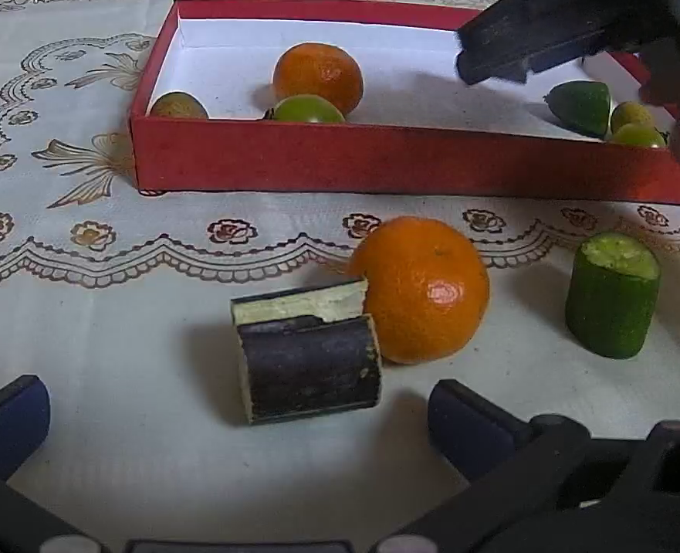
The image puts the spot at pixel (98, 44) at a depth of 35.5 cm.
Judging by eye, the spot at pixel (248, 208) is 22.1 cm from the camera.
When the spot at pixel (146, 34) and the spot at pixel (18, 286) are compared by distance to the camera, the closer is the spot at pixel (18, 286).
